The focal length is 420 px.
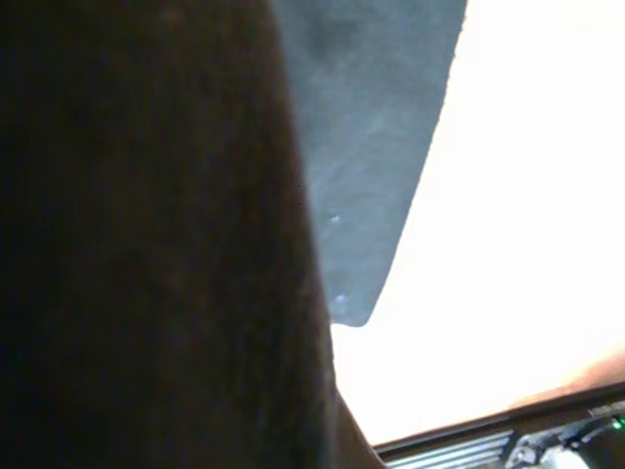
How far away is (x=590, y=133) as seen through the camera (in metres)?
0.24

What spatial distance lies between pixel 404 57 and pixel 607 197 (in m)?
0.18

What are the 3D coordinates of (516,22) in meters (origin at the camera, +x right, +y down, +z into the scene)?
(0.090, -0.094, 0.190)

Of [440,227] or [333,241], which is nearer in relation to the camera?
[333,241]

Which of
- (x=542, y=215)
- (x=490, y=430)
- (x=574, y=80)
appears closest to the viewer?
(x=574, y=80)

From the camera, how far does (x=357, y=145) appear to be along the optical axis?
0.20 m

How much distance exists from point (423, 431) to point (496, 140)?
1.014 feet

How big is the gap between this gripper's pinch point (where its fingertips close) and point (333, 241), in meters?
0.14

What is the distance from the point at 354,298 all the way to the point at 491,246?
0.311 ft

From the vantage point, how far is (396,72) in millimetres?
183

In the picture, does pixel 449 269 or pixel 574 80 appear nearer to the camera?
pixel 574 80

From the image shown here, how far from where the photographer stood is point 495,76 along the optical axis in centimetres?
20.4

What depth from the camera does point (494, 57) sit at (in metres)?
0.20

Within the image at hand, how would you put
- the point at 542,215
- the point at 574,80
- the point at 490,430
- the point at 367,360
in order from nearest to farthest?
the point at 574,80
the point at 542,215
the point at 367,360
the point at 490,430

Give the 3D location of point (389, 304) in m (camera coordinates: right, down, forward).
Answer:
(0.052, 0.047, 0.287)

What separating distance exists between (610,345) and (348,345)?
271mm

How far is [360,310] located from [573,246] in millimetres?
156

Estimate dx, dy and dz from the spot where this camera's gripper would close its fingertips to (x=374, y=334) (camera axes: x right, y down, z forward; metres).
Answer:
(0.050, 0.037, 0.208)

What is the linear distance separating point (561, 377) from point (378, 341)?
0.756 ft

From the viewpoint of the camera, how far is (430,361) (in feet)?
1.12

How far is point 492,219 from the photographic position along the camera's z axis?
0.861ft

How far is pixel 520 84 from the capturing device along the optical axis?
0.21m

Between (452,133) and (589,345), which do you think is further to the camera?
(589,345)

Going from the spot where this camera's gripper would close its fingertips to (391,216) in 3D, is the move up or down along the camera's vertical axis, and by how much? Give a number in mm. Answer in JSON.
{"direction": "up", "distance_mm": 44}

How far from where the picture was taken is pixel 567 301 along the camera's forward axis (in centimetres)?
33.8

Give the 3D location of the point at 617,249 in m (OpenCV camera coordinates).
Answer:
(0.220, 0.011, 0.314)
